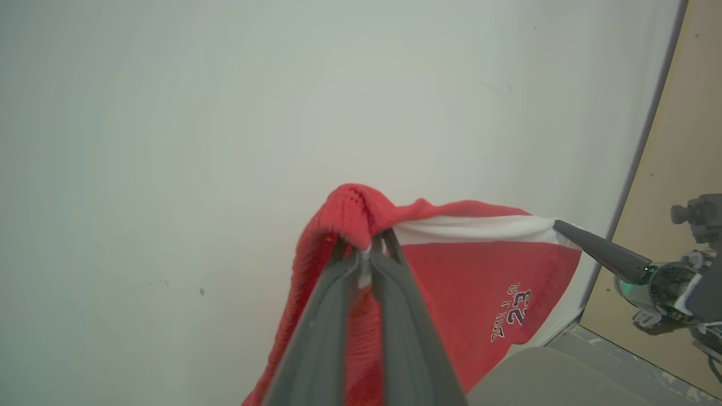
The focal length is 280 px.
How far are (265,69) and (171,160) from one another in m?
0.124

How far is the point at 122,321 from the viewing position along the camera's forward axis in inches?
9.44

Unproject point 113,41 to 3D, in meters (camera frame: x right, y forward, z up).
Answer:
(-0.198, 0.203, 0.140)

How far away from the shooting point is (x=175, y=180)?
0.241 metres

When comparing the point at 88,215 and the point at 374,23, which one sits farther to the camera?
the point at 374,23

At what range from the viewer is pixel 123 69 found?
8.36 inches

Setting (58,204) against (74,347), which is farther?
(74,347)

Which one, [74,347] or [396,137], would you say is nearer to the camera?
[74,347]

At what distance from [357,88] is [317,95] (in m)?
0.051

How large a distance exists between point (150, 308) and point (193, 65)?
229 millimetres

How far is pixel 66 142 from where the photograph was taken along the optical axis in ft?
0.637

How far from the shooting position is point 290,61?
0.898 feet

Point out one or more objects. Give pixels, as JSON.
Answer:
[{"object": "garment", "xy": [480, 270]}, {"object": "beige panel", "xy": [687, 113]}, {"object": "white band", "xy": [480, 229]}]

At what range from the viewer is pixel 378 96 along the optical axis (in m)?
0.337

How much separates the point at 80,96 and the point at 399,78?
0.318 meters

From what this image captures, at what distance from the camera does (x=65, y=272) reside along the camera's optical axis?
210 millimetres

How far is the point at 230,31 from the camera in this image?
0.241m

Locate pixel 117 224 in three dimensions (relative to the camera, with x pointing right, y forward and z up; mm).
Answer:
(-208, 224, -7)
